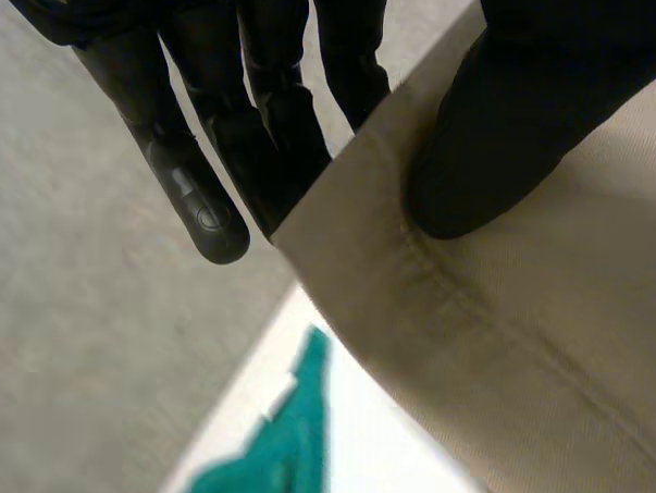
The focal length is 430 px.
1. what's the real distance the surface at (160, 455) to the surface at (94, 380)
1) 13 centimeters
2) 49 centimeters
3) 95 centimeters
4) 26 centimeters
1
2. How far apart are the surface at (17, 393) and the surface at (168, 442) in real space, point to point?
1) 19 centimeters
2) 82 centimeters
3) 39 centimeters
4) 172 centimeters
1
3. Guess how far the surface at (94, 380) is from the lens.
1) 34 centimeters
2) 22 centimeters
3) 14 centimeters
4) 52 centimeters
4
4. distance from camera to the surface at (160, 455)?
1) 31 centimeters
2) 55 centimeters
2
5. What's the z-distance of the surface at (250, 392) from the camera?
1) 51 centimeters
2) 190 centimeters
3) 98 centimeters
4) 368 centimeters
1
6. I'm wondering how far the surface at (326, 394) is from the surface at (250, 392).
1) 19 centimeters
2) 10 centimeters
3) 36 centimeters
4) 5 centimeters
1
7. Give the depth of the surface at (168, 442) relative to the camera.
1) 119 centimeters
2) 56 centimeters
2
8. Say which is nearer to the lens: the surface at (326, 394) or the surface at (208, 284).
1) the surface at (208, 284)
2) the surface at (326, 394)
2
